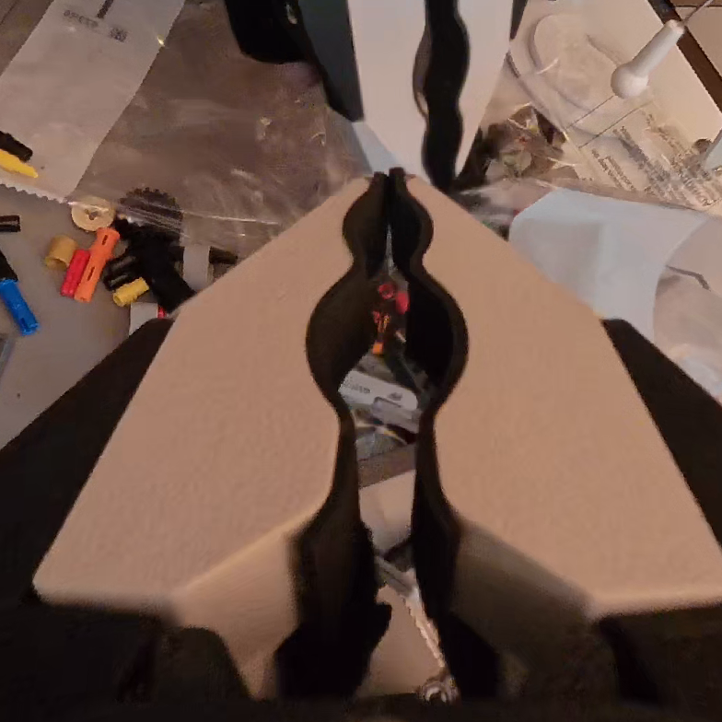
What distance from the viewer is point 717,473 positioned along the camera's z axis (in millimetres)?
76

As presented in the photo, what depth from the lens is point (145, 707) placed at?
5.7cm

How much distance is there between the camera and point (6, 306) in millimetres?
216

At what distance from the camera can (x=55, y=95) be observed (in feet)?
0.788

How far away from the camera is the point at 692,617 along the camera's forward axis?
6.6 cm

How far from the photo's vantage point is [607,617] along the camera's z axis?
66 millimetres
